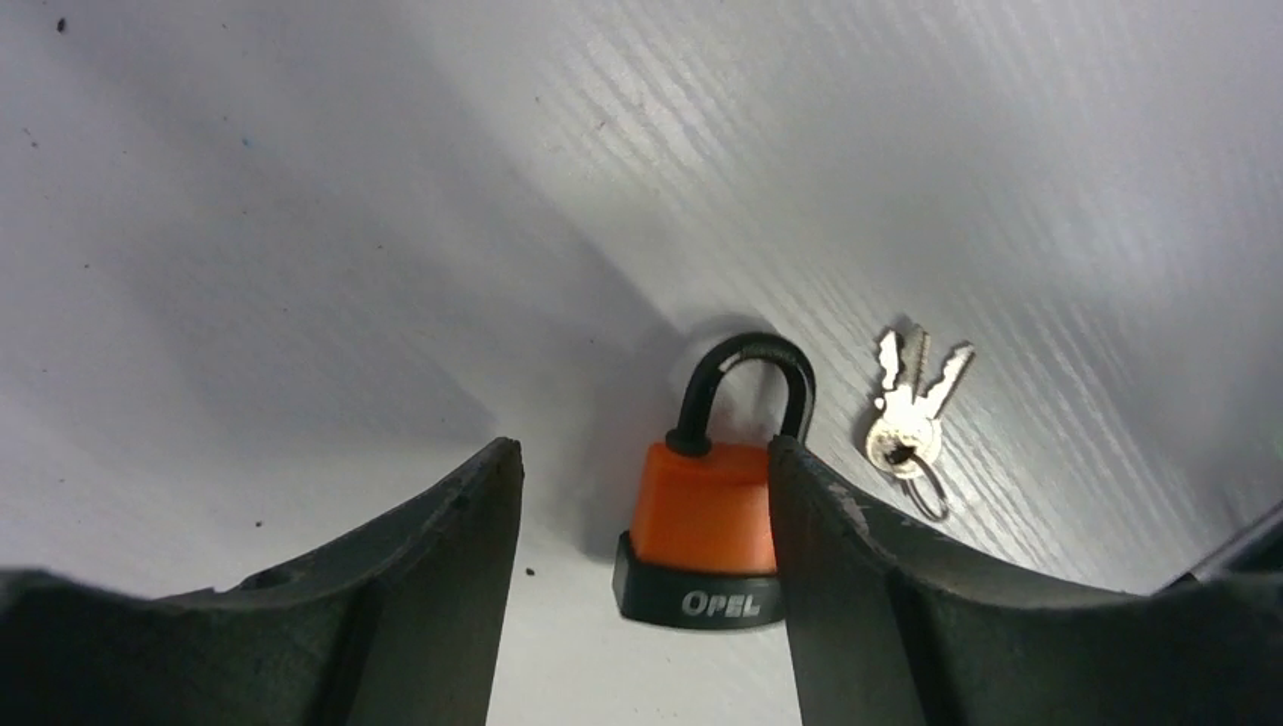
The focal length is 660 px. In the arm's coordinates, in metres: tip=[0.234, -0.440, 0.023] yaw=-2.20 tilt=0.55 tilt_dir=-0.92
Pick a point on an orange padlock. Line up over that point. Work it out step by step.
Orange padlock: pixel (707, 515)
Going straight down, the gripper lands at: (640, 439)
Offset right in the image ≈ 0.013 m
Offset up in the image ≈ -0.014 m
Image right, in the arm's axes = (cos(yaw), sin(yaw)) = (cos(-2.20), sin(-2.20)) = (-0.589, -0.808)
Image up, in the arm's axes = (-sin(yaw), cos(yaw)) = (0.808, -0.589)
Move = offset right · image right + offset up · image up = 0.013 · (-0.589, -0.808) + (-0.014) · (0.808, -0.589) = (-0.019, -0.002) m
Target = tip + move = (0.234, -0.440) + (-0.019, -0.002) = (0.215, -0.442) m
Length of the move = √((-0.019)² + (-0.002)²) = 0.019 m
Lined up already (within 0.02 m)? 0.019 < 0.02, so yes
